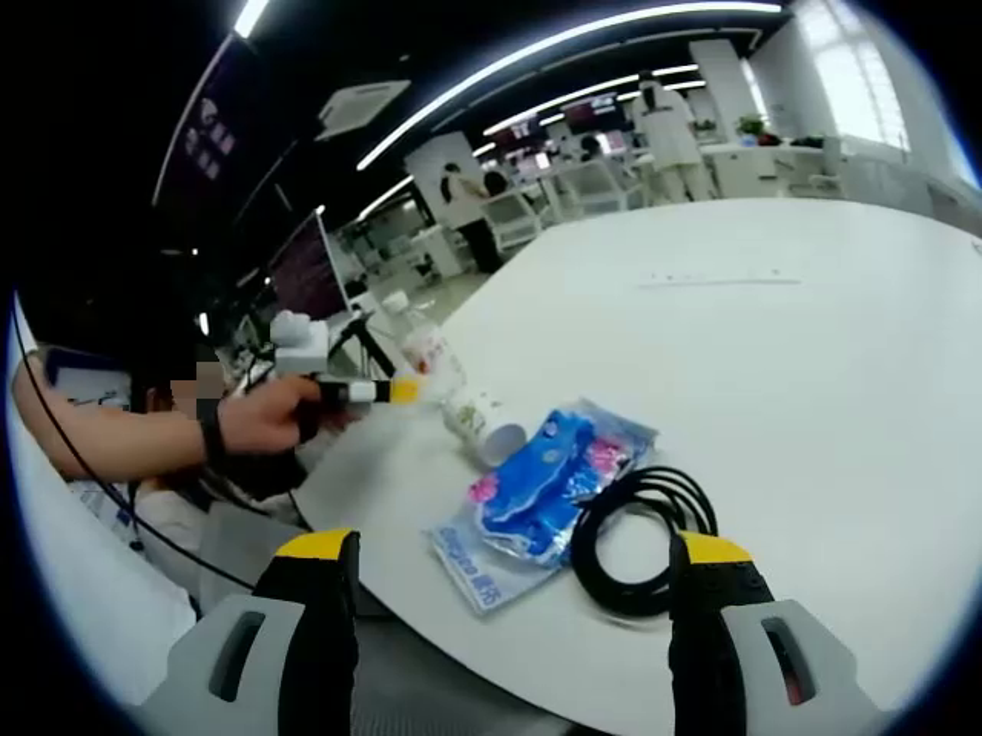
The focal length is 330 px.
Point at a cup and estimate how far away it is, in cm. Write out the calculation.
Pixel: (476, 417)
Edge pixels: (465, 441), (501, 405)
Span in the image = √((501 − 465)² + (441 − 405)²) = 51 px
True span ≈ 5.2 cm
Distance = focal length × true span / span in the image = 330 × 5.2 / 51 = 33.6 cm
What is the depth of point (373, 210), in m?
4.17
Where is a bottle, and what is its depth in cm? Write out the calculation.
Pixel: (424, 345)
Edge pixels: (404, 353), (442, 336)
Span in the image = √((442 − 404)² + (353 − 336)²) = 42 px
True span ≈ 5.6 cm
Distance = focal length × true span / span in the image = 330 × 5.6 / 42 = 44.0 cm
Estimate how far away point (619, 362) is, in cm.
39.0
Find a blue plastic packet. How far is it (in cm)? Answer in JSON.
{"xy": [507, 540], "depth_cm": 23.3}
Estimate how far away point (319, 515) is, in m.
0.40
